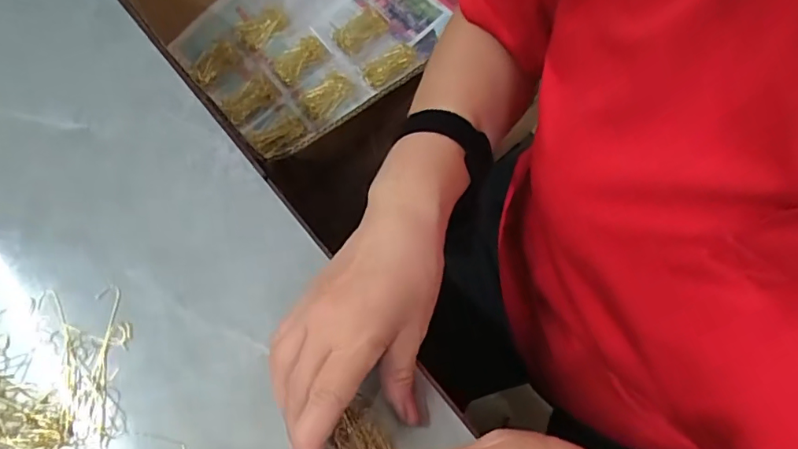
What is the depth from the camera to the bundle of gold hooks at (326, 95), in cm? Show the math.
Opposite edges: (306, 112), (349, 79)
Physical size parallel to the image plane ≈ 6.8 cm
Size in pixels = √((349 − 306)² + (112 − 79)²) = 54 px
Focal length ≈ 520 px
Depth = focal length × physical size ÷ size in pixels = 520 × 6.8 ÷ 54 = 65.5 cm
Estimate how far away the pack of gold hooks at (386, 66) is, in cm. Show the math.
Opposite edges: (365, 80), (414, 49)
Physical size parallel to the image plane ≈ 7.4 cm
Size in pixels = √((414 − 365)² + (80 − 49)²) = 58 px
Depth = focal length × physical size ÷ size in pixels = 520 × 7.4 ÷ 58 = 66.3 cm
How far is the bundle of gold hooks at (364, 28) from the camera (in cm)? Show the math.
Opposite edges: (338, 47), (382, 15)
Physical size parallel to the image plane ≈ 7.0 cm
Size in pixels = √((382 − 338)² + (47 − 15)²) = 54 px
Depth = focal length × physical size ÷ size in pixels = 520 × 7.0 ÷ 54 = 67.4 cm
